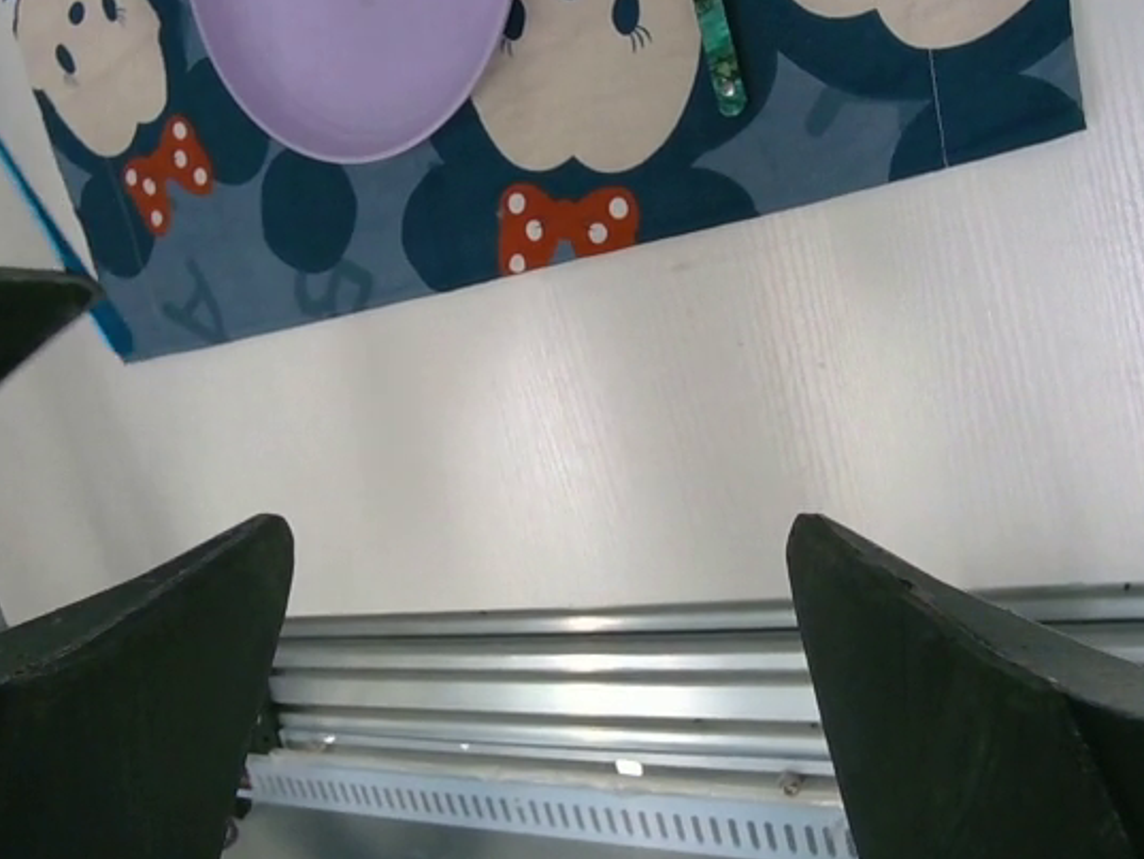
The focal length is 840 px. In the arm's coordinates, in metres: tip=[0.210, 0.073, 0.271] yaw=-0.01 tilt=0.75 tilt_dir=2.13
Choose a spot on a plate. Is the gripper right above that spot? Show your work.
Plate: pixel (352, 9)
Where the gripper would land: (804, 322)
Error right in the picture ≈ -0.236 m
Error up in the picture ≈ 0.146 m
Picture right, in the arm's axes = (cos(yaw), sin(yaw)) = (cos(-0.01), sin(-0.01)) = (1.000, -0.010)
Picture up, in the arm's axes = (-sin(yaw), cos(yaw)) = (0.010, 1.000)
Move = error right * picture right + error up * picture up = -0.236 * (1.000, -0.010) + 0.146 * (0.010, 1.000) = (-0.235, 0.148) m
Target = tip + move = (0.210, 0.073) + (-0.235, 0.148) = (-0.025, 0.221) m
Distance to move = sqrt((-0.235)^2 + 0.148^2) = 0.278 m
Lined up (within 0.02 m)? 0.278 >= 0.02, so no
